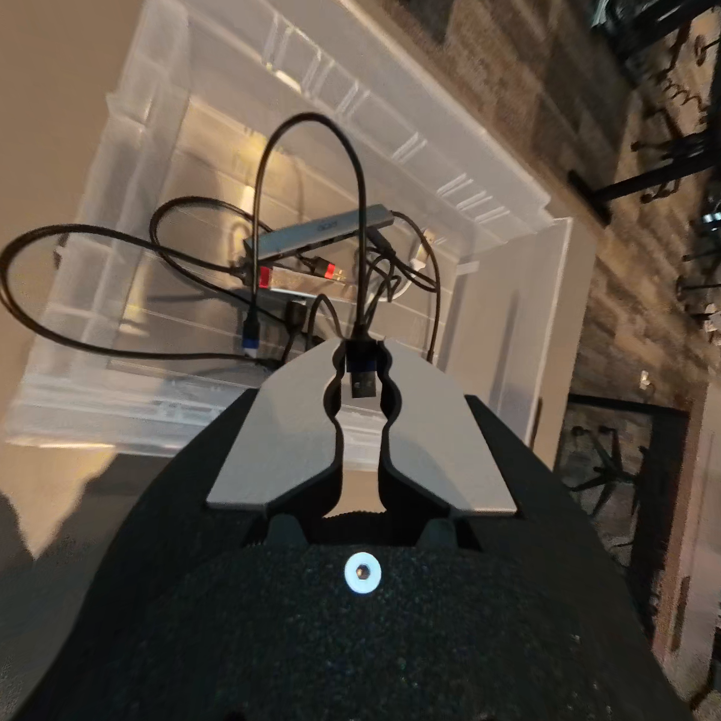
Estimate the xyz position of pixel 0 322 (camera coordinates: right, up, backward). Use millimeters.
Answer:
(-189, 20, -159)

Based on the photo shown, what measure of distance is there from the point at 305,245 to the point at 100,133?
128 mm

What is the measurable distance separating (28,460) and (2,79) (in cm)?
19.9

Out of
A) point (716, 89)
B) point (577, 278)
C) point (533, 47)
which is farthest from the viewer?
point (533, 47)

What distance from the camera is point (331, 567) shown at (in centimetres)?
5.1

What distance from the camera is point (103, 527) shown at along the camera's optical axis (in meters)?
0.19

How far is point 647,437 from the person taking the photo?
8.987ft

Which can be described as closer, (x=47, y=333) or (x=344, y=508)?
(x=47, y=333)

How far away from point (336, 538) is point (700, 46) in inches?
197.52

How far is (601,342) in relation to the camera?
218.5cm

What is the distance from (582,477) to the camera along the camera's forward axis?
2131 millimetres

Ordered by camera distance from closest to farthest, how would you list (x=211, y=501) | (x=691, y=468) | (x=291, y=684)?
1. (x=291, y=684)
2. (x=211, y=501)
3. (x=691, y=468)

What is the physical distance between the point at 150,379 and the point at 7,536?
0.348ft

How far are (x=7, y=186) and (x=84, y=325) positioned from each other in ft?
0.31

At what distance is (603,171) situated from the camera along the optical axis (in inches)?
80.31

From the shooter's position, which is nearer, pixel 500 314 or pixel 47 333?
pixel 47 333

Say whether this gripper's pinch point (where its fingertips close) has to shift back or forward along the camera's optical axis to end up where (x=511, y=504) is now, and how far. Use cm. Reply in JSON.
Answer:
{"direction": "back", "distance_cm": 7.9}

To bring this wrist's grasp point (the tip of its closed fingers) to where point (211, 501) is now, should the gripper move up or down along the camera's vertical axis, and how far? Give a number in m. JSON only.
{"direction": "down", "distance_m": 0.038}

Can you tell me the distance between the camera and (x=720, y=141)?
146.1cm

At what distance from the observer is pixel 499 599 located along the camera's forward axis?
47 millimetres

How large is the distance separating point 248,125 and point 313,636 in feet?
0.89

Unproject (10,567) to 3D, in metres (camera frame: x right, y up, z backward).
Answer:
(-0.193, -0.114, -0.167)

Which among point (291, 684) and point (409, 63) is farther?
point (409, 63)

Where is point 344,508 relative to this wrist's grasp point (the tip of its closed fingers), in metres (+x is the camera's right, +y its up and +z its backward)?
(-0.015, -0.142, -0.128)

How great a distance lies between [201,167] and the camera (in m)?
0.20

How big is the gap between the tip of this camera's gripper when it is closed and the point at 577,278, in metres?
0.46

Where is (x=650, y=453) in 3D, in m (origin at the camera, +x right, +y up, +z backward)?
(1.174, -0.377, -1.226)
